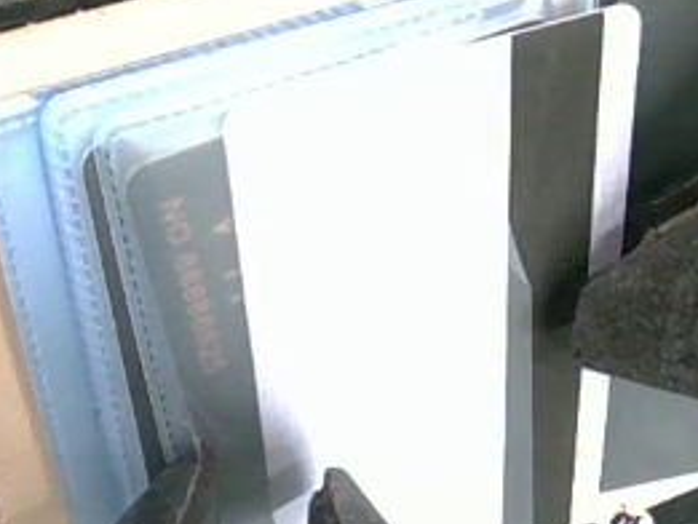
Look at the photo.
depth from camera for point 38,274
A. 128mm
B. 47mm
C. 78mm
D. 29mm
A.
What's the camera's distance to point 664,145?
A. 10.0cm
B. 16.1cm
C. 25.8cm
B.
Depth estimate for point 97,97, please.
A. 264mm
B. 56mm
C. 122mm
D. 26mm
C.
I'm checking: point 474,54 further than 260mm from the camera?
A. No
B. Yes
A.
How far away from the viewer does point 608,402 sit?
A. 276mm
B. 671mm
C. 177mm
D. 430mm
C.
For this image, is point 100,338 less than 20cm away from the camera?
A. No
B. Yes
B.
